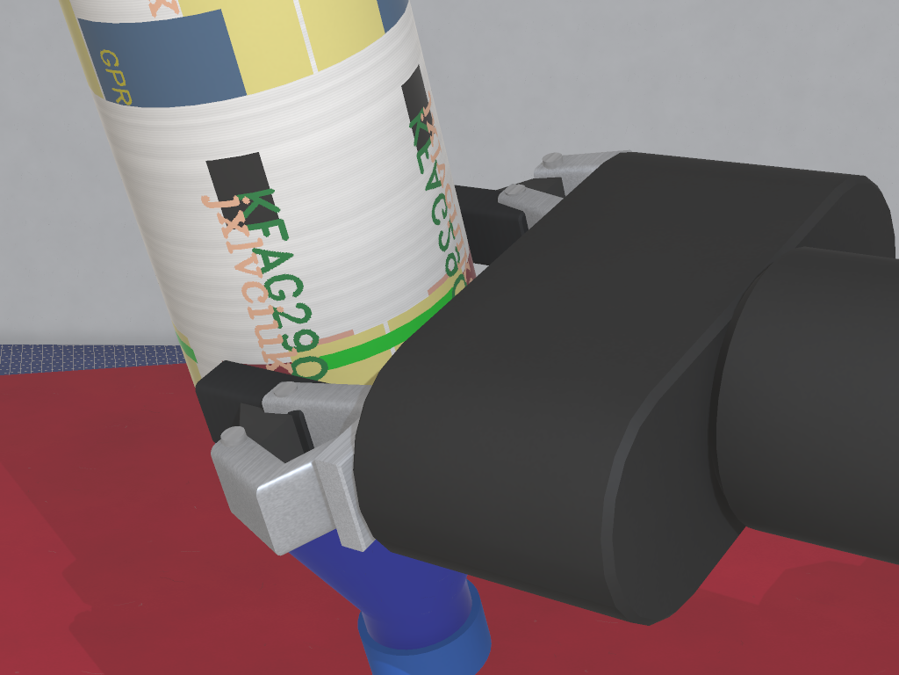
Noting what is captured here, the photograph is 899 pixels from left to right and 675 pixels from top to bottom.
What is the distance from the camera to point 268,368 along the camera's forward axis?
33.4 centimetres

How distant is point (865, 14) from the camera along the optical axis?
307.5cm

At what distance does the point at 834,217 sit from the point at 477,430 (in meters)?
0.08

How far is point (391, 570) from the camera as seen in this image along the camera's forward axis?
1.205ft

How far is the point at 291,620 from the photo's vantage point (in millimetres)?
641

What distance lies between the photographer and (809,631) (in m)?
0.63

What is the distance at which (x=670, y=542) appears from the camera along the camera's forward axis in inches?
10.98

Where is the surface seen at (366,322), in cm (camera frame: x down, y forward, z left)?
(-0.3, 33.0, 1.6)

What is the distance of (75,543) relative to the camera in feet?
2.31

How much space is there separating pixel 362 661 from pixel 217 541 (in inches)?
4.67

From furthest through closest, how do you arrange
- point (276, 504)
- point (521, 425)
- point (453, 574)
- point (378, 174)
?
1. point (453, 574)
2. point (378, 174)
3. point (276, 504)
4. point (521, 425)

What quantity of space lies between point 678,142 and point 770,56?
22.7 centimetres

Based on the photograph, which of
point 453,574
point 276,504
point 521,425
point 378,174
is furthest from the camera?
point 453,574

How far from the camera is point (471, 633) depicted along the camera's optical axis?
398 mm

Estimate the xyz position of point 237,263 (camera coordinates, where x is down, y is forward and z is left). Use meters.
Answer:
(-0.014, 0.321, 0.040)

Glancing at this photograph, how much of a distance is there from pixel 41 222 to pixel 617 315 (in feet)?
9.97

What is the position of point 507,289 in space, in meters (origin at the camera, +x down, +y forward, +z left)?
(-0.009, 0.306, -0.010)

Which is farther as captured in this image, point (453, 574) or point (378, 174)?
point (453, 574)

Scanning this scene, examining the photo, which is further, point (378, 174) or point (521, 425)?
point (378, 174)

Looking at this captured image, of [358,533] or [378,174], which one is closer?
[358,533]

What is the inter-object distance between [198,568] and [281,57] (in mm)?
414

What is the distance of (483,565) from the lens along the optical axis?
0.28 meters

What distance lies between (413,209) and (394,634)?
113mm
